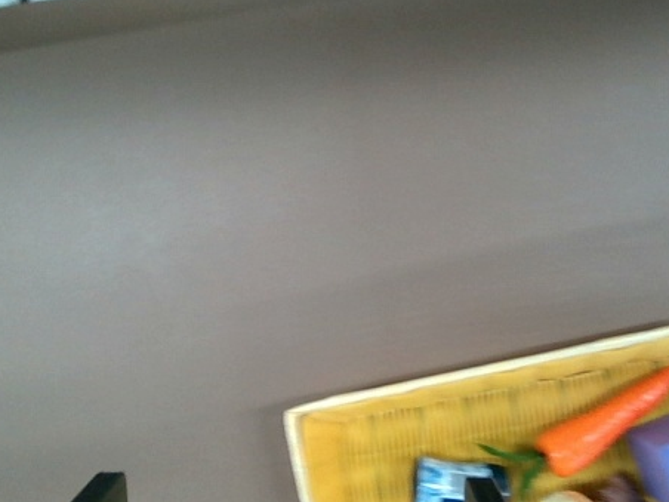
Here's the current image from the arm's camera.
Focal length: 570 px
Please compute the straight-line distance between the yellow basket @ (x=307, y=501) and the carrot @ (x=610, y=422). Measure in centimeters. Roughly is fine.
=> Approx. 26 centimeters
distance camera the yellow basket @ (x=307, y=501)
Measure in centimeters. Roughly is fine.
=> Approx. 46 centimeters
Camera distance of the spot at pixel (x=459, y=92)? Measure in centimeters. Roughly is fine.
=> Approx. 52 centimeters
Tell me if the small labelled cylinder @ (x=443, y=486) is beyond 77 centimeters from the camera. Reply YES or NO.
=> NO
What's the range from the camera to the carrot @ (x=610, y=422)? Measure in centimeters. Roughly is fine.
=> Approx. 47 centimeters
